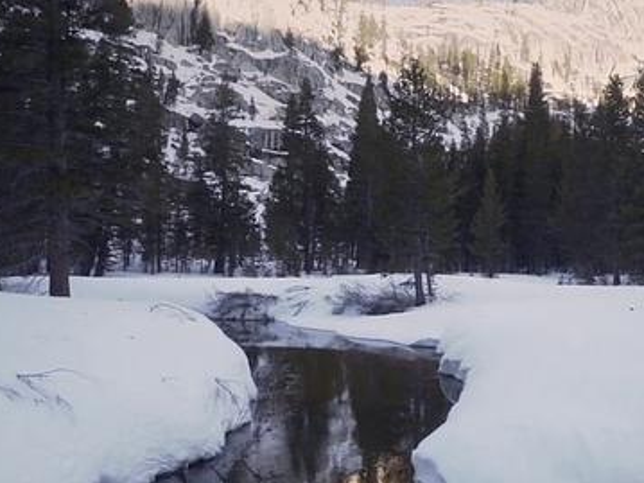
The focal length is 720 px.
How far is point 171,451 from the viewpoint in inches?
513

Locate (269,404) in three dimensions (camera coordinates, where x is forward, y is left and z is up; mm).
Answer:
(19351, 1178, -4432)

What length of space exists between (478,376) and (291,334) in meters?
19.3

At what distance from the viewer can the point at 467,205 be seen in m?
54.7

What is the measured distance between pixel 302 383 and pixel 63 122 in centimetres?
978

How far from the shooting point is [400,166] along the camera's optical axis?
136ft

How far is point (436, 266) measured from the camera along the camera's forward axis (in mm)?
48925

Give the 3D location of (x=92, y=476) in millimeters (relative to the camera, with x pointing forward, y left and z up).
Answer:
(11021, 3240, -3519)

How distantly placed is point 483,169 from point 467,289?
62.4 feet

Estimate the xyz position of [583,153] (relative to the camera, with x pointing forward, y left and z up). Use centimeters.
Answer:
(4616, -1782, 580)

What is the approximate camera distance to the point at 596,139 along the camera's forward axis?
46.7 meters

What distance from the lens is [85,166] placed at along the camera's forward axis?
20148 millimetres

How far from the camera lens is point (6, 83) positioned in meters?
19.2

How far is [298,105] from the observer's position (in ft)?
183

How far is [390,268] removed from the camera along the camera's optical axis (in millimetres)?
48785
